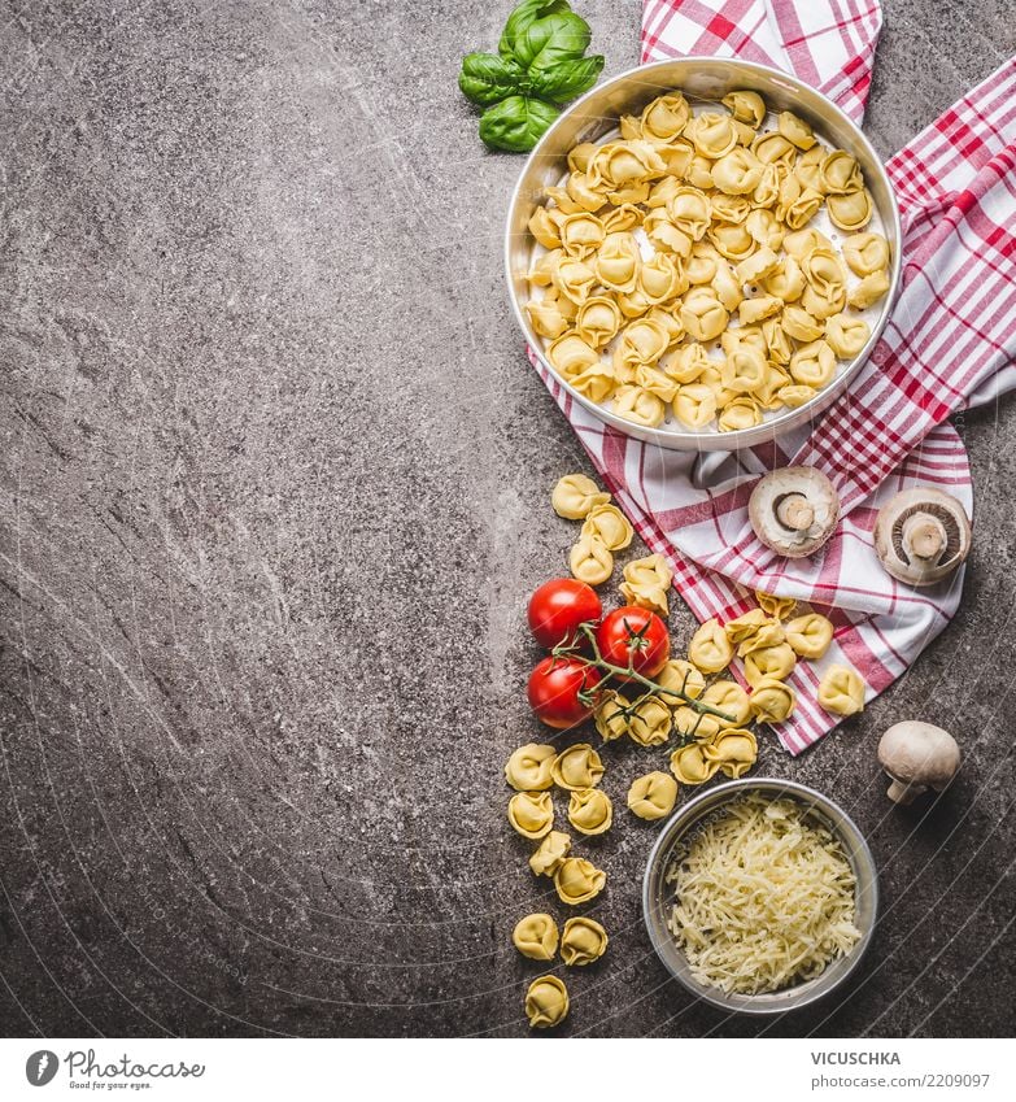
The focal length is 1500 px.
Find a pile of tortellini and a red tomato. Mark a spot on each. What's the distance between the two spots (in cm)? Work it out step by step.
Pile of tortellini: at (705, 266), depth ≈ 77.0 cm
Red tomato: at (562, 610), depth ≈ 76.6 cm
Difference across the image ≈ 19.1 cm
Depth difference = 77.0 - 76.6 = 0.4 cm
Distance = √(difference across the image² + depth difference²) = √(19.1² + 0.4²) = 19.1 cm
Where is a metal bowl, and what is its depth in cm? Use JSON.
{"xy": [696, 88], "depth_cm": 78.7}
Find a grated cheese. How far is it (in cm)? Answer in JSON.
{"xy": [762, 898], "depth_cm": 74.0}
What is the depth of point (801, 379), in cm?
75.9
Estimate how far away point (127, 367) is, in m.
0.825
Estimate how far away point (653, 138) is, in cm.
78.5
